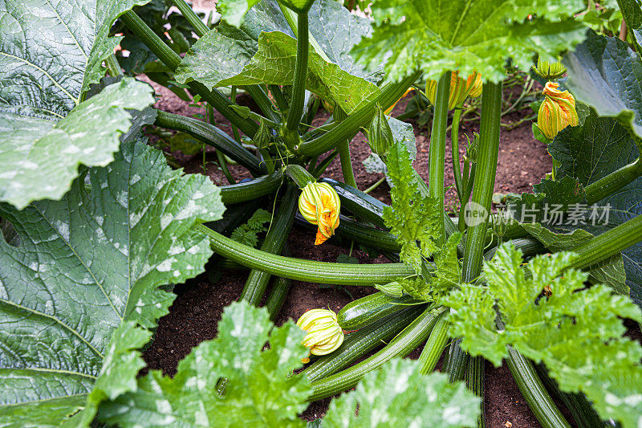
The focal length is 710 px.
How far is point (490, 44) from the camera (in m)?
0.729
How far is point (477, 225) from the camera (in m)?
0.932
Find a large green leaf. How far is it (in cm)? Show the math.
Position in the image: (404, 400)
Opposite edges: (330, 405), (479, 398)
Size in pixels = sqrt((479 - 330)^2 + (405 - 398)^2) = 149 px
True size: about 14.3 cm
Distance from the camera = focal length * true size / size in pixels = 710 * 14.3 / 149 = 68.1 cm
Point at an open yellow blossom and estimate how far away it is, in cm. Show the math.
Position in the image: (320, 209)
Opposite edges: (314, 182), (327, 239)
Size in pixels = sqrt((327 - 314)^2 + (239 - 182)^2) = 58 px
True size: about 8.4 cm
Distance from the camera = focal length * true size / size in pixels = 710 * 8.4 / 58 = 102.8 cm
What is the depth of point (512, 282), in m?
0.767
